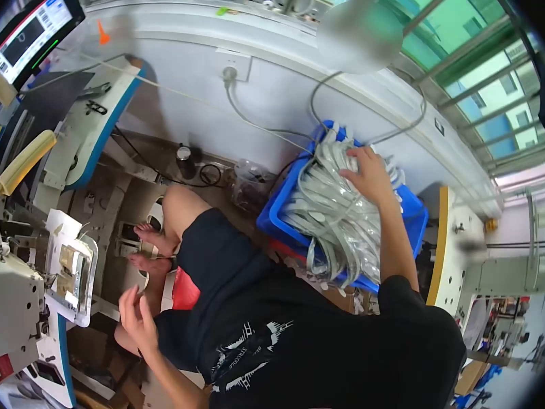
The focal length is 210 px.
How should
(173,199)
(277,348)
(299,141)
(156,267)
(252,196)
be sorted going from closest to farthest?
(277,348), (173,199), (299,141), (156,267), (252,196)

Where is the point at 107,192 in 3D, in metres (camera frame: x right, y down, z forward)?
(-0.906, -0.075, 0.903)

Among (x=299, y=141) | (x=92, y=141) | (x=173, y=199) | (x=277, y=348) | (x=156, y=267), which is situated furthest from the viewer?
(x=156, y=267)

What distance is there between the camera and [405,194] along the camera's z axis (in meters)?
0.650

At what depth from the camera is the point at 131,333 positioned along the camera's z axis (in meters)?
0.297

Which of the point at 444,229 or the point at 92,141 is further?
the point at 444,229

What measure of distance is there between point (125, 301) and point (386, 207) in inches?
22.32

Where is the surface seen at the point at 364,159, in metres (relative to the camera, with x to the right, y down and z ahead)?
(0.211, -0.104, 0.447)

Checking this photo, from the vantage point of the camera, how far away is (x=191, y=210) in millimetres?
531

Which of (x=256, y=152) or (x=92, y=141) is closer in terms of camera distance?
(x=92, y=141)

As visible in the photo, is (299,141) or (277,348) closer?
(277,348)

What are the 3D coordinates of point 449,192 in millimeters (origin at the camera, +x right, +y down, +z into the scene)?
(668, -49, 583)

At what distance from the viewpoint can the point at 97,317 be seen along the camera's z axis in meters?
0.688

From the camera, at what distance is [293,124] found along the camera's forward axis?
619mm

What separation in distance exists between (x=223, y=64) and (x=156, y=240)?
2.696 feet

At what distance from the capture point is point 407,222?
658mm

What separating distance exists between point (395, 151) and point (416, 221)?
391mm

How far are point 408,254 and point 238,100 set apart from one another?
0.610 meters

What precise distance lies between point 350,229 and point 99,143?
0.664 meters

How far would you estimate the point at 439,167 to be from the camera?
0.795 metres

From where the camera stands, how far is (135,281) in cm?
89.7

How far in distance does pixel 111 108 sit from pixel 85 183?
19.8 centimetres

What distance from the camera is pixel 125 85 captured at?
0.382 m
